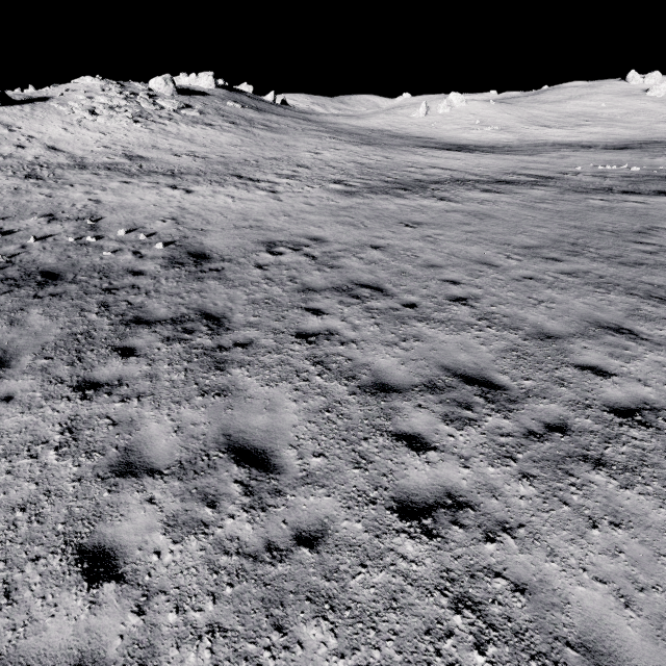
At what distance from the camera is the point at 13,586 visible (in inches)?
138

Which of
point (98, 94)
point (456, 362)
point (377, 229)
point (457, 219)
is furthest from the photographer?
point (98, 94)

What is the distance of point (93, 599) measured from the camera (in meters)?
3.40

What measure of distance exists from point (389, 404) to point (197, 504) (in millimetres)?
3178

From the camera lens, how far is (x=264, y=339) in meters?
7.14

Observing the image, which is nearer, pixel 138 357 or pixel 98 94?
pixel 138 357

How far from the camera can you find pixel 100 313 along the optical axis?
314 inches

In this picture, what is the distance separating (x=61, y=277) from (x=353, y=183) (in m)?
15.9

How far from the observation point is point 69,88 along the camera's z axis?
35.9 m

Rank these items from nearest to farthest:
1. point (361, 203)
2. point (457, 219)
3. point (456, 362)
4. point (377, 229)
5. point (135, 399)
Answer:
point (135, 399)
point (456, 362)
point (377, 229)
point (457, 219)
point (361, 203)

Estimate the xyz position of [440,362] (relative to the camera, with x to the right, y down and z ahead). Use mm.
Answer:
(2112, 582, 6531)

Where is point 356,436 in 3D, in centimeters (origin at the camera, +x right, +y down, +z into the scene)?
(36, 158, 508)

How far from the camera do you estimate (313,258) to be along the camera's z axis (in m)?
10.9

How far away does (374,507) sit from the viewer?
4.19m

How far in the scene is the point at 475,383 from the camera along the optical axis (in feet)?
19.9

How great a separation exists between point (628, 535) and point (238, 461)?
4912 millimetres

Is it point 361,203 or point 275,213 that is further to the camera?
point 361,203

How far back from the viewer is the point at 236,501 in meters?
4.26

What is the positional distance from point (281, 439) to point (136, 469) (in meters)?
2.00

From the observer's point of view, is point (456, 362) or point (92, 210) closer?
point (456, 362)

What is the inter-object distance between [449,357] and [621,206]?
1645 centimetres

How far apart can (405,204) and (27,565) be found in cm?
1709

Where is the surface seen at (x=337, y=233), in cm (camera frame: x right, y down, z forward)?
(18, -386, 1294)
